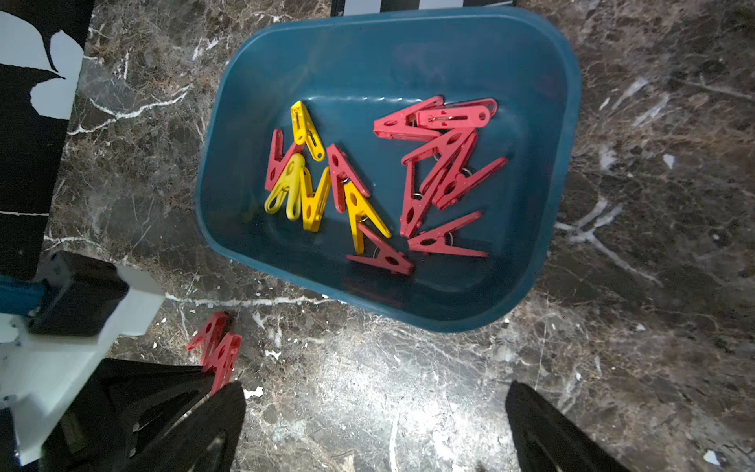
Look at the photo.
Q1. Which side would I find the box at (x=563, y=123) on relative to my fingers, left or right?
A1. The answer is right.

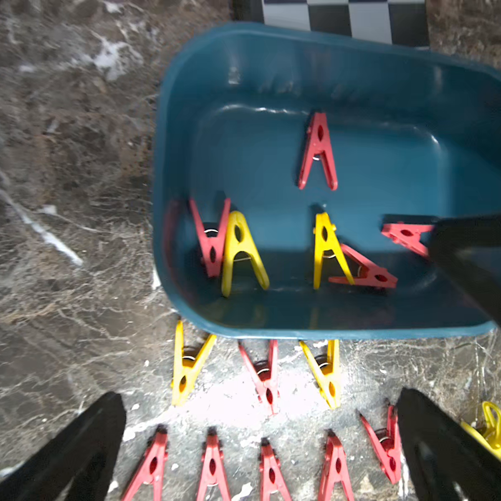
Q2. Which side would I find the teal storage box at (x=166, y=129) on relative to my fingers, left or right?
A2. The answer is left.

